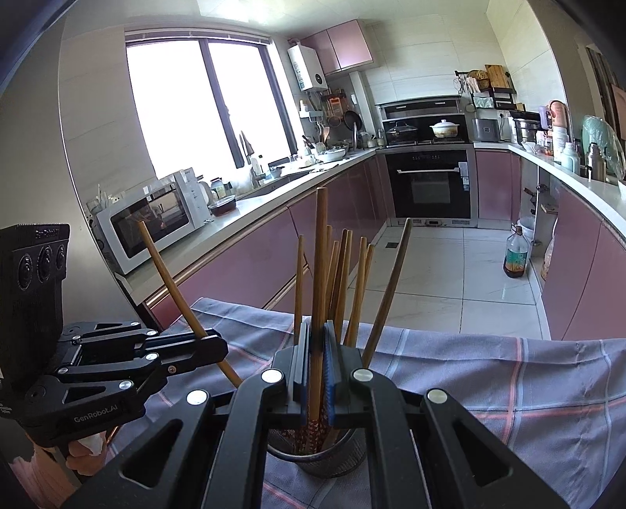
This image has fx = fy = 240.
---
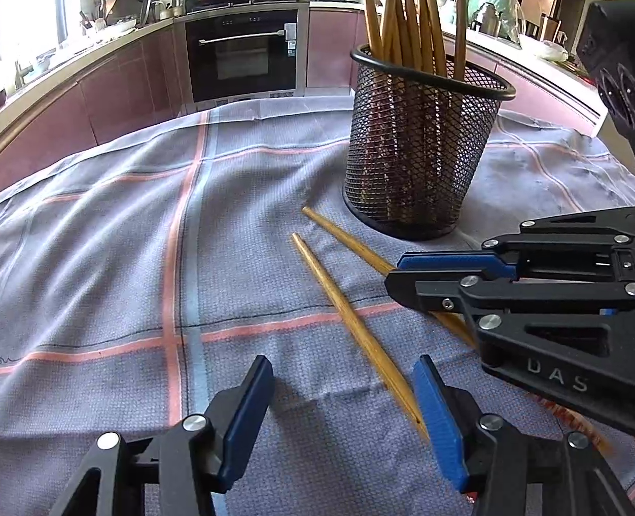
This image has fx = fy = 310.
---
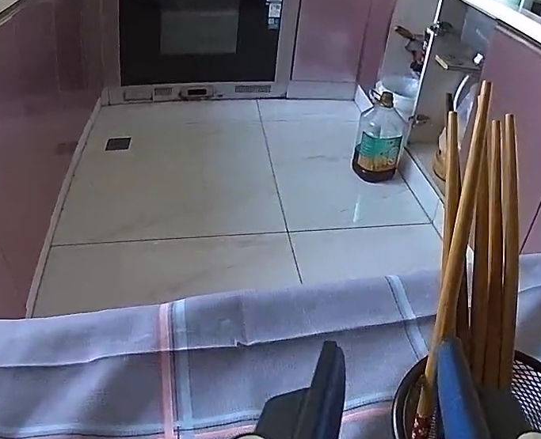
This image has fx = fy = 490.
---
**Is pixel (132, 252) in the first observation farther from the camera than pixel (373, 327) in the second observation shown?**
yes

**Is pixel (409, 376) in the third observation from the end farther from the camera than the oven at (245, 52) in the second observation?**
no

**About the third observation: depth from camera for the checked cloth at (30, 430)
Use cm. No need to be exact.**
25

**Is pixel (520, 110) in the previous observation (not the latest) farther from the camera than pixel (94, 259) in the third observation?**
no

